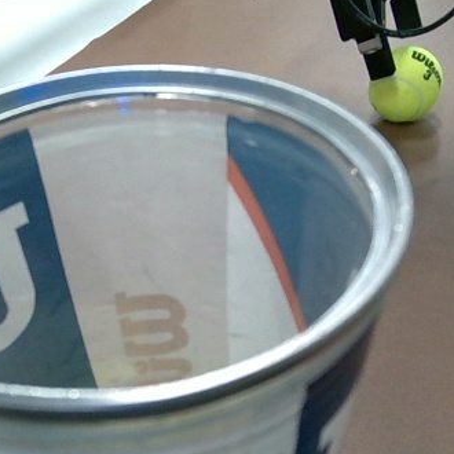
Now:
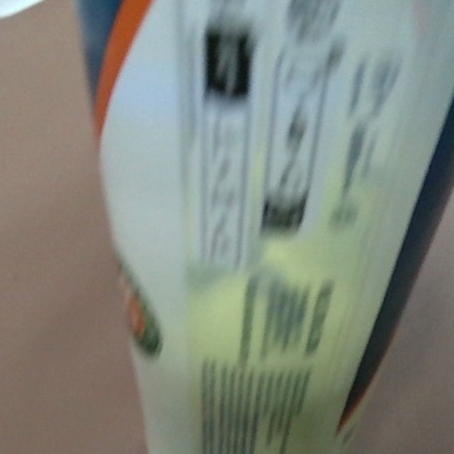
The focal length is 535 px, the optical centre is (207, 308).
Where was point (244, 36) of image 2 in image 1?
moved
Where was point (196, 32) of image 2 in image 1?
moved
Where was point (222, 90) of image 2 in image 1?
moved
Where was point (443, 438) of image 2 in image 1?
out of view
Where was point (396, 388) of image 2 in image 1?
out of view
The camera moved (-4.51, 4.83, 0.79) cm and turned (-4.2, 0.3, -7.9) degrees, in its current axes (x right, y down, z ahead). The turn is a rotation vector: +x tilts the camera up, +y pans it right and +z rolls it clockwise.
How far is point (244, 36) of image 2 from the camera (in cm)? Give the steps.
Same point in image 1: it moved, so can't triangulate
Depth by eye: about 7.6 cm
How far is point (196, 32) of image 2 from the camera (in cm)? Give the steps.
Same point in image 1: it moved, so can't triangulate
Depth by eye: about 7.8 cm
